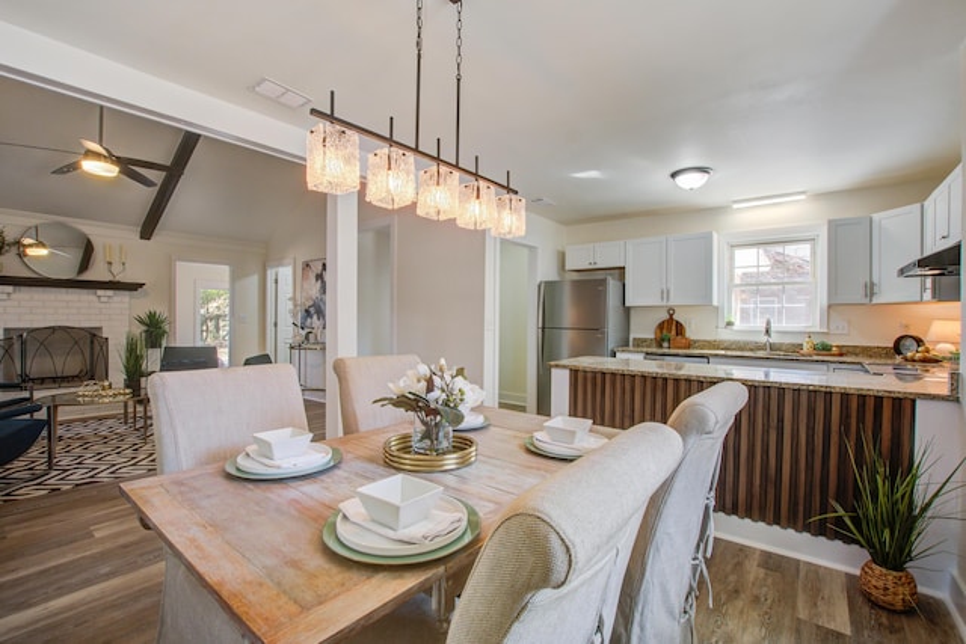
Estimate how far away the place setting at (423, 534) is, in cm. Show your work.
Edge pixels: (322, 532), (478, 531)
Physical size ~ 31.8 cm
Size in pixels = sqrt((478 - 322)**2 + (532 - 531)**2) = 156 px
Focal length ~ 450 px
Depth = focal length * physical size / size in pixels = 450 * 31.8 / 156 = 91.7 cm
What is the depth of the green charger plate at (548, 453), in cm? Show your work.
Edge pixels: (524, 440), (578, 458)
Physical size ~ 19.2 cm
Size in pixels = sqrt((578 - 524)**2 + (458 - 440)**2) = 57 px
Depth = focal length * physical size / size in pixels = 450 * 19.2 / 57 = 151.6 cm
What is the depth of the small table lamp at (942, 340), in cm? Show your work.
Edge pixels: (945, 319), (945, 356)
Physical size ~ 28.8 cm
Size in pixels = 356 - 319 = 37 px
Depth = focal length * physical size / size in pixels = 450 * 28.8 / 37 = 350.3 cm
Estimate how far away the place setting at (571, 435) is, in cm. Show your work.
Edge pixels: (532, 434), (607, 441)
Physical size ~ 25.9 cm
Size in pixels = sqrt((607 - 532)**2 + (441 - 434)**2) = 75 px
Depth = focal length * physical size / size in pixels = 450 * 25.9 / 75 = 155.4 cm
